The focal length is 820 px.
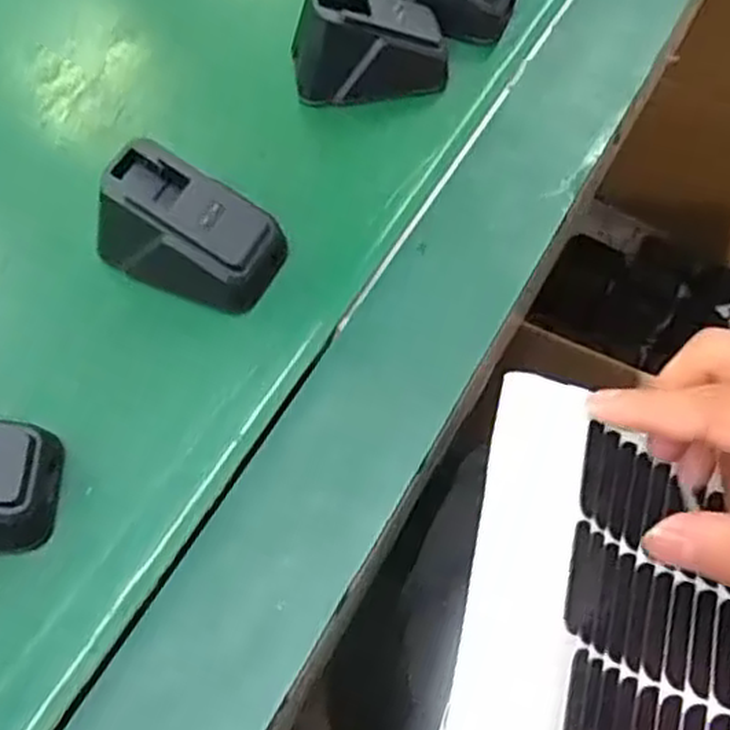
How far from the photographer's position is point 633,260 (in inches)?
39.28

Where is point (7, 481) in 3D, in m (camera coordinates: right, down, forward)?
(-0.113, 0.037, 0.262)

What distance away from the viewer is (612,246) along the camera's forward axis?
1.035 m

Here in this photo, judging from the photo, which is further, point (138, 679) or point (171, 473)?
point (171, 473)

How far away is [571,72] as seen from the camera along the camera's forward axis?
1.251 feet

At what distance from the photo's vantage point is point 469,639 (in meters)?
0.266

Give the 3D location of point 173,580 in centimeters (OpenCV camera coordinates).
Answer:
(-5.9, 6.7, 25.5)

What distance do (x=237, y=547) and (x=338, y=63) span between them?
21.5 centimetres

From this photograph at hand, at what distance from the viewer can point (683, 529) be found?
26.7cm

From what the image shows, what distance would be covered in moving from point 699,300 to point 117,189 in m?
0.828

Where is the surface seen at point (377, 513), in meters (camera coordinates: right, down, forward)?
(0.004, 0.051, 0.281)

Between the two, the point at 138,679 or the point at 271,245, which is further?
the point at 271,245

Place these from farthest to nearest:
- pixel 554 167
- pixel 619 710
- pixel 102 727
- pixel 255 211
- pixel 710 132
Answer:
pixel 710 132 → pixel 554 167 → pixel 255 211 → pixel 619 710 → pixel 102 727

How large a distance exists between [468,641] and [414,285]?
0.442 feet

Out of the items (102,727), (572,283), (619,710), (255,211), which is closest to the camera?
(102,727)

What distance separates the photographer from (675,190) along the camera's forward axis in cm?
91.4

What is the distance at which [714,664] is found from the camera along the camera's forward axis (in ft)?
0.924

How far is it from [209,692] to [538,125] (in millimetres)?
262

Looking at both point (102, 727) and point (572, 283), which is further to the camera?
point (572, 283)

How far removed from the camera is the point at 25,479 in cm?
26.6

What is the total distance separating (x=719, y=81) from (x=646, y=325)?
29.3cm

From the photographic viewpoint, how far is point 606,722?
26.3 centimetres

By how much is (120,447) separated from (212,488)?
0.036 metres
